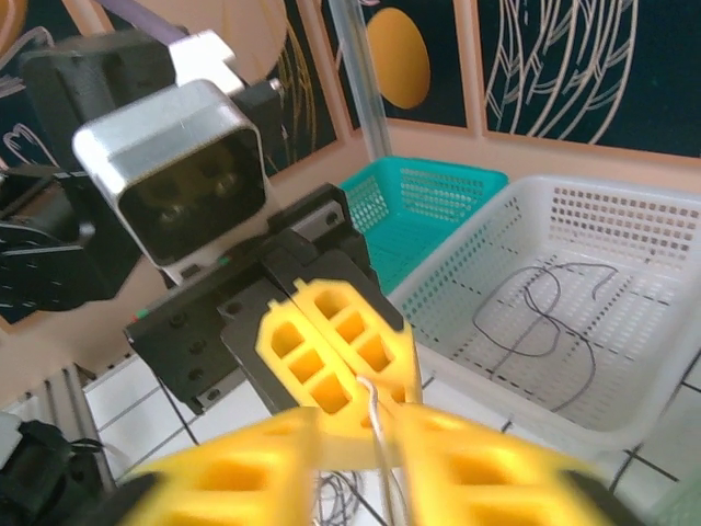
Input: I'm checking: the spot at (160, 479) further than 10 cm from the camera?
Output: No
